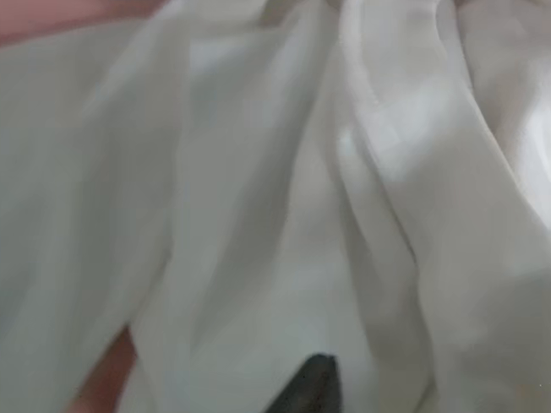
Checking: how far is the spot at 90,138 from my camera right now? Report lengths in centimetres.
About 18.4 centimeters from the camera.
What is the distance between the camera and the spot at 122,358? Report lengths in centimetres.
Roughly 18.0 centimeters from the viewpoint.
What is the Euclidean distance between the spot at 321,396 and the spot at 90,138? Report lengths in centimetres.
Somewhere around 11.5 centimeters.
I'd like the distance from the camera to the spot at 60,63. Report lengths in centimetres.
Close to 19.2 centimeters.
How far away does the spot at 8,322 sit from the point where this was shot? Report lengths in centimetres.
18.6 centimeters from the camera.
